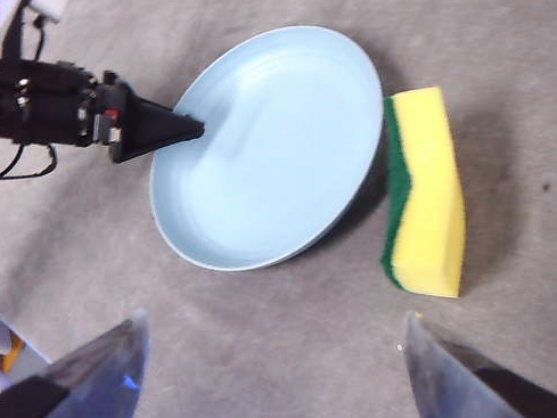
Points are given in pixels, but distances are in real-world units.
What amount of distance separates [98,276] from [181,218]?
105mm

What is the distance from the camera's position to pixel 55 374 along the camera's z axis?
94 millimetres

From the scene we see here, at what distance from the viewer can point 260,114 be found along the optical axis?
16.75 inches

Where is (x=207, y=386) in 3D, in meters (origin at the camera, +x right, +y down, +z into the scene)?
(-0.049, 0.124, 0.354)

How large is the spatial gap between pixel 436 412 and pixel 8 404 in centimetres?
8.2

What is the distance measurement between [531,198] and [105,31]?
51.6 cm

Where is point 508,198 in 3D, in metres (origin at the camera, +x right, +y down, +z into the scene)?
(0.133, -0.006, 0.298)

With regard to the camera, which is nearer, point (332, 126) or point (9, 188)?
point (332, 126)

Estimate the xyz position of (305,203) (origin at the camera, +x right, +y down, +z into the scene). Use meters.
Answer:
(0.020, -0.004, 0.366)

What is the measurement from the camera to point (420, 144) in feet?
0.884

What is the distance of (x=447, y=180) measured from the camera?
259mm

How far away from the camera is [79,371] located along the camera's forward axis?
3.73 inches

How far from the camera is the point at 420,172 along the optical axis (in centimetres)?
26.4

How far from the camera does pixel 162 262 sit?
42.3 cm

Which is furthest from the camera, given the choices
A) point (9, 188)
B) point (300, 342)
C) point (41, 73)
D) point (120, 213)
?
point (9, 188)

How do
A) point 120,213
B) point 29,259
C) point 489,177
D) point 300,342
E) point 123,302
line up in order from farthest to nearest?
1. point 29,259
2. point 120,213
3. point 123,302
4. point 300,342
5. point 489,177

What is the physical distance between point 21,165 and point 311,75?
380 mm

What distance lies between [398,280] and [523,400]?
183 mm

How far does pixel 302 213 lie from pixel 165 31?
299 millimetres

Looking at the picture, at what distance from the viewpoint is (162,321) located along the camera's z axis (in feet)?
1.305

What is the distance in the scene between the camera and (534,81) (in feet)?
1.044

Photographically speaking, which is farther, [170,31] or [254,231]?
[170,31]

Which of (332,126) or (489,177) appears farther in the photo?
(332,126)
